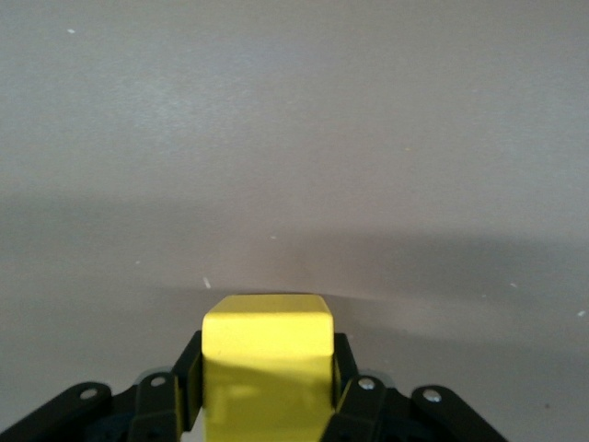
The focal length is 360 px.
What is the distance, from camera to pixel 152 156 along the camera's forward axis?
179 millimetres

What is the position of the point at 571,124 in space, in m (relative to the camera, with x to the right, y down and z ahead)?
(0.127, -0.045, 0.163)

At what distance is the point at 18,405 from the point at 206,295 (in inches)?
5.20

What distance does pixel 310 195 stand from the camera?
0.577 ft

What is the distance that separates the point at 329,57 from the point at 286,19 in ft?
0.087

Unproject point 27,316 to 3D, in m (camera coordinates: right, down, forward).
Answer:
(-0.150, 0.052, 0.195)

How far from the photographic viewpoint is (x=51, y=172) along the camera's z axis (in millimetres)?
184

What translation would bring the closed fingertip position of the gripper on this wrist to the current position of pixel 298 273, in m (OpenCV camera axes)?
(0.012, -0.034, 0.018)

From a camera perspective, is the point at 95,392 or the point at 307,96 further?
the point at 307,96

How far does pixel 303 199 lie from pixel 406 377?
0.107 meters

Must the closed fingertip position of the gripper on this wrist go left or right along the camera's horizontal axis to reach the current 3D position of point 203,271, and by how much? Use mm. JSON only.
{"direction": "left", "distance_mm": 37}

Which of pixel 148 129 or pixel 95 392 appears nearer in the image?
pixel 95 392

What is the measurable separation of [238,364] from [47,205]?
0.137 metres

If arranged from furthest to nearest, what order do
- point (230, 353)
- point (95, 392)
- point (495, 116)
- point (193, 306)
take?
point (193, 306) > point (495, 116) > point (230, 353) > point (95, 392)

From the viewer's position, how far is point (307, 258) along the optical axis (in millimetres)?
180

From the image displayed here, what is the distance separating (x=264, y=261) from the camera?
18.2cm

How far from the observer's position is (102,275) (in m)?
0.189

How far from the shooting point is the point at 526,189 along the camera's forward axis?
0.168 meters

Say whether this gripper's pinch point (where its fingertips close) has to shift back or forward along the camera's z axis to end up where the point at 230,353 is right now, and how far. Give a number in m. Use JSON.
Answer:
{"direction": "back", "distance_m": 0.029}

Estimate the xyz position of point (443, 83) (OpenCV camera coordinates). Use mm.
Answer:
(68, -65, 165)

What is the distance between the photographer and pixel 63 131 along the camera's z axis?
0.592 feet

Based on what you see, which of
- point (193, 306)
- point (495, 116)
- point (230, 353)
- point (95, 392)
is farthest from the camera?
point (193, 306)

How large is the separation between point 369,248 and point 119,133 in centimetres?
13.8

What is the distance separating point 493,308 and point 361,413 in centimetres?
11.3

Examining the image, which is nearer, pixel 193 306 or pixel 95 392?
pixel 95 392

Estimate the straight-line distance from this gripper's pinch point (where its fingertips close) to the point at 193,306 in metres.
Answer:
0.052

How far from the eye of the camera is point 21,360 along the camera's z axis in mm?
199
